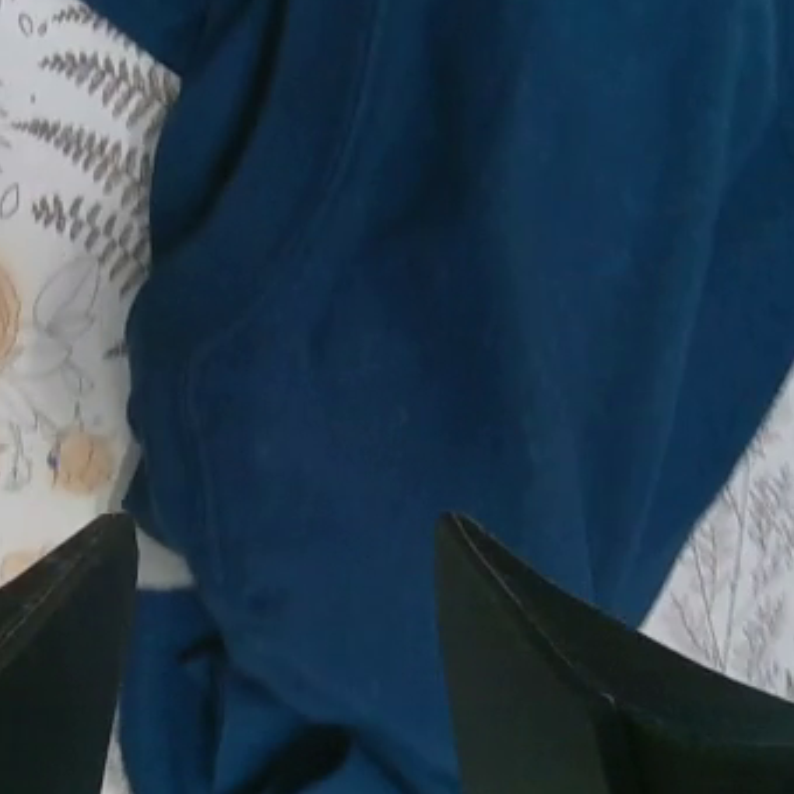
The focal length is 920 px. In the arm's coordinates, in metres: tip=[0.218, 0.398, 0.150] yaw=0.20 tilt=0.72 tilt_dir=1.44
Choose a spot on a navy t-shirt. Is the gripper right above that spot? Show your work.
Navy t-shirt: at (510, 185)
Going straight down, the gripper lands at: (193, 428)
Offset right in the image ≈ 0.074 m
Offset up in the image ≈ 0.059 m
Image right, in the arm's axes = (cos(yaw), sin(yaw)) = (cos(0.20), sin(0.20)) = (0.980, 0.199)
Image up, in the arm's axes = (-sin(yaw), cos(yaw)) = (-0.199, 0.980)
Move = offset right × image right + offset up × image up = 0.074 × (0.980, 0.199) + 0.059 × (-0.199, 0.980) = (0.061, 0.073) m
Target = tip + move = (0.218, 0.398) + (0.061, 0.073) = (0.279, 0.471) m
Length of the move = √(0.061² + 0.073²) = 0.095 m
Lined up (within 0.02 m)? 0.095 ≥ 0.02, so no
